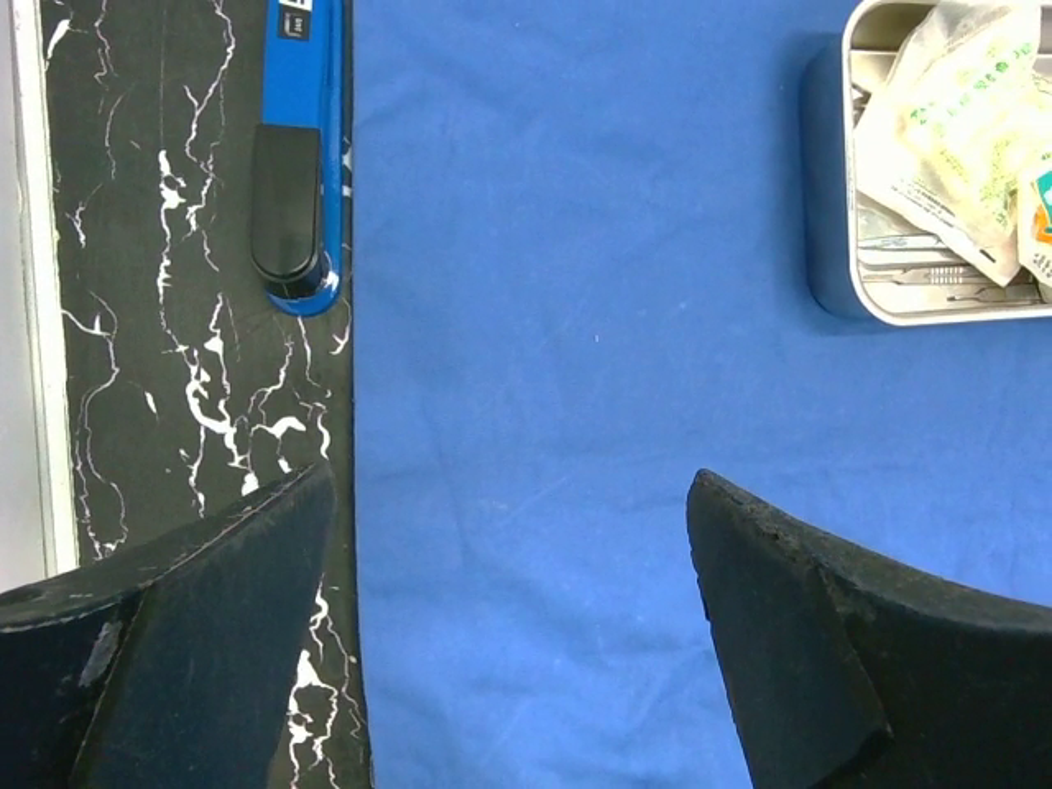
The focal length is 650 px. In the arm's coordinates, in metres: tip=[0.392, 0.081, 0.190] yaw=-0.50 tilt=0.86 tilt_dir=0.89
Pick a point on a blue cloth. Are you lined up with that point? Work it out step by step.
Blue cloth: at (589, 324)
Where the gripper would land, going straight down: (444, 427)
Error right in the picture ≈ 0.072 m
Error up in the picture ≈ 0.051 m
Picture right, in the arm's axes = (cos(yaw), sin(yaw)) = (cos(-0.50), sin(-0.50)) = (0.878, -0.479)
Picture up, in the arm's axes = (-sin(yaw), cos(yaw)) = (0.479, 0.878)
Move = error right · picture right + error up · picture up = 0.072 · (0.878, -0.479) + 0.051 · (0.479, 0.878) = (0.088, 0.010) m
Target = tip + move = (0.392, 0.081) + (0.088, 0.010) = (0.480, 0.091) m
Length of the move = √(0.088² + 0.010²) = 0.089 m
Lined up (within 0.02 m)? 0.089 ≥ 0.02, so no
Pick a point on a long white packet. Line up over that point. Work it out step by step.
Long white packet: at (941, 156)
Where the gripper would land, going straight down: (444, 427)
Error right in the picture ≈ 0.249 m
Error up in the picture ≈ 0.137 m
Picture right, in the arm's axes = (cos(yaw), sin(yaw)) = (cos(-0.50), sin(-0.50)) = (0.878, -0.479)
Picture up, in the arm's axes = (-sin(yaw), cos(yaw)) = (0.479, 0.878)
Move = error right · picture right + error up · picture up = 0.249 · (0.878, -0.479) + 0.137 · (0.479, 0.878) = (0.284, 0.001) m
Target = tip + move = (0.392, 0.081) + (0.284, 0.001) = (0.676, 0.082) m
Length of the move = √(0.284² + 0.001²) = 0.284 m
Lined up before moving (within 0.02 m)? 0.284 ≥ 0.02, so no
